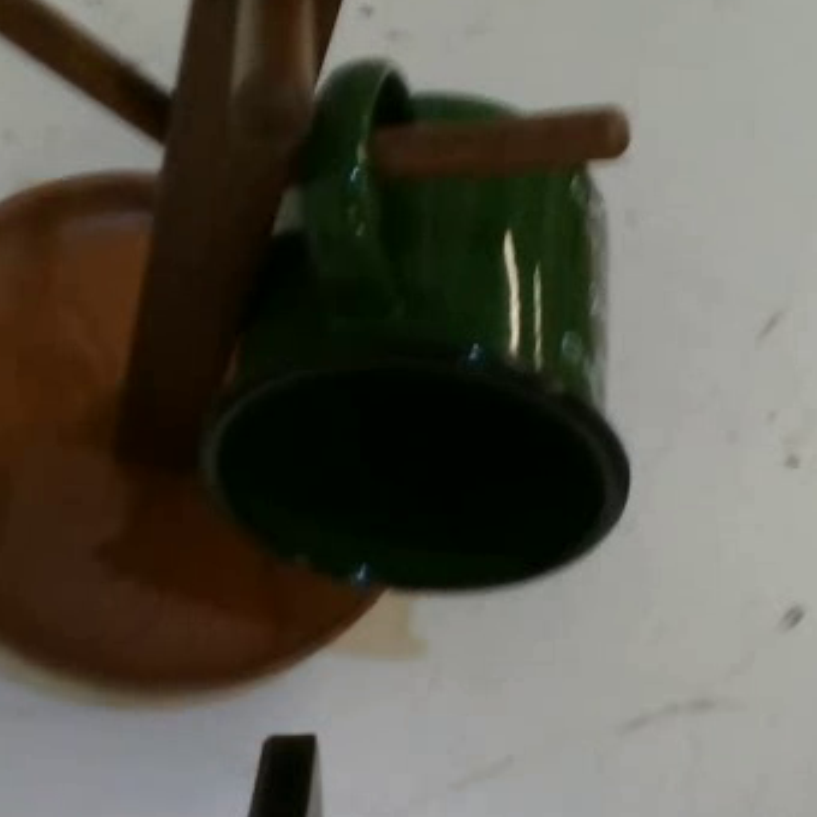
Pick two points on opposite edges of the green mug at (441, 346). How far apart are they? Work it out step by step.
True size ≈ 7.2 cm
Edges: (259, 285), (600, 400)
Apparent size = sqrt((600 - 259)^2 + (400 - 285)^2) = 360 px
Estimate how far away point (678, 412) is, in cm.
43.9
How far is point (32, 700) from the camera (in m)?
0.365
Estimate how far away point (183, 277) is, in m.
0.295
